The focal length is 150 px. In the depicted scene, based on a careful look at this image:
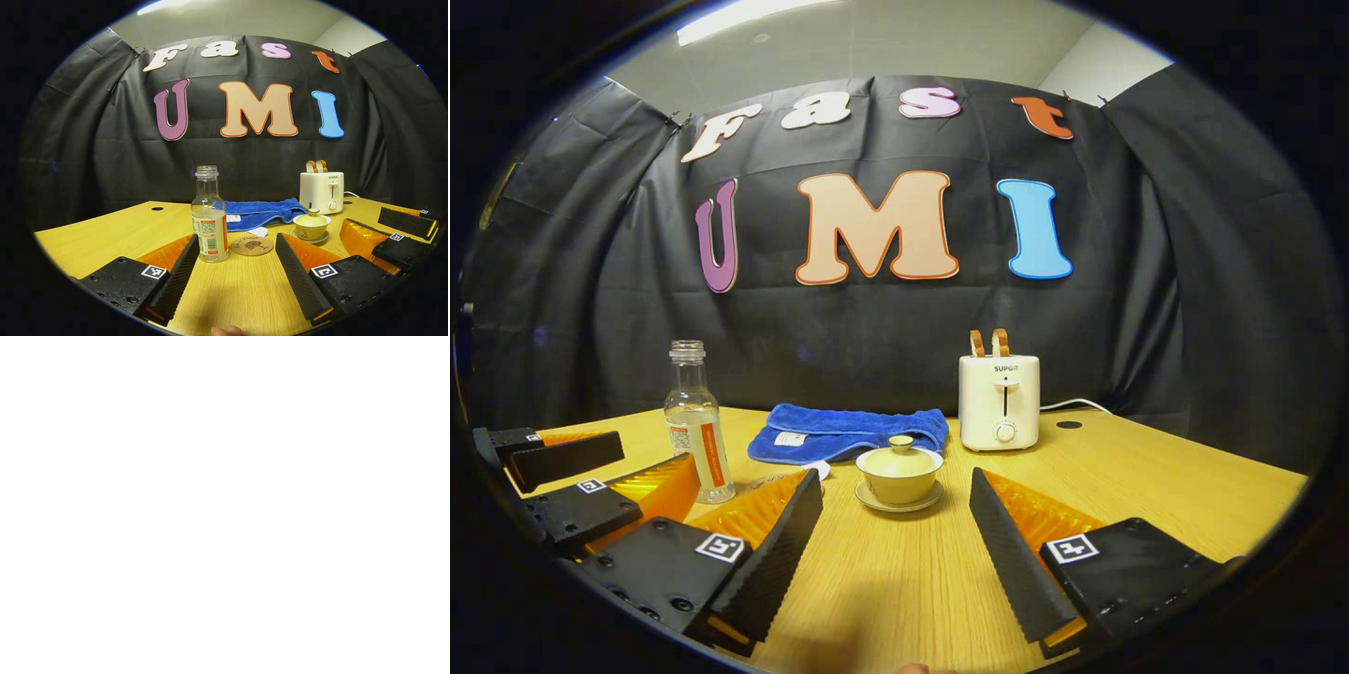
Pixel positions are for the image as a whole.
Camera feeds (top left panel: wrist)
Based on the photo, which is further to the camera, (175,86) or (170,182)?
(170,182)

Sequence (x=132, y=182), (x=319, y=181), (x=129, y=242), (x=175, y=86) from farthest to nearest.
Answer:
(x=132, y=182)
(x=175, y=86)
(x=319, y=181)
(x=129, y=242)

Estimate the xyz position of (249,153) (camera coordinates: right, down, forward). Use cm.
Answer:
(11.6, -7.8, 68.5)

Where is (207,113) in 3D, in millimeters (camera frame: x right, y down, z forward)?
(-87, -302, 687)

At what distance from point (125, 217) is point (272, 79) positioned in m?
1.03

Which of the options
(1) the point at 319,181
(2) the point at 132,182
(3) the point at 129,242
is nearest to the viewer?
(3) the point at 129,242

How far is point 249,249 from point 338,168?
0.63m

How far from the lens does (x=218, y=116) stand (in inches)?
26.80

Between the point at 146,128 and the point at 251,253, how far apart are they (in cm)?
81.4

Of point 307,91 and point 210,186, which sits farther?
point 307,91

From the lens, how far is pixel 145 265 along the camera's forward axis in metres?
0.07

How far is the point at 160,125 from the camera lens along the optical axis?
72.0 cm

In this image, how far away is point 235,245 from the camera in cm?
31.7

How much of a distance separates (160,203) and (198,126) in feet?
1.64

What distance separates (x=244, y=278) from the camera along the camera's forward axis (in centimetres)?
19.4

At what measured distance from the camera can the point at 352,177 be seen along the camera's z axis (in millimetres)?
567

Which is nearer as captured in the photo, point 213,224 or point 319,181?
point 213,224

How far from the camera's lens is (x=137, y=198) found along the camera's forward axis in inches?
29.61

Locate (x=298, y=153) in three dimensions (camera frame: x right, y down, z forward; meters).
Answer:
(0.358, -0.080, 0.655)

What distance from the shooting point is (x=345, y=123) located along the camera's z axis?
60.4 centimetres

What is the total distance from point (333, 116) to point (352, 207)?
0.56m

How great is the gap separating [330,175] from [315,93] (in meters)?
0.58

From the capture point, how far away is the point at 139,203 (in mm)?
755
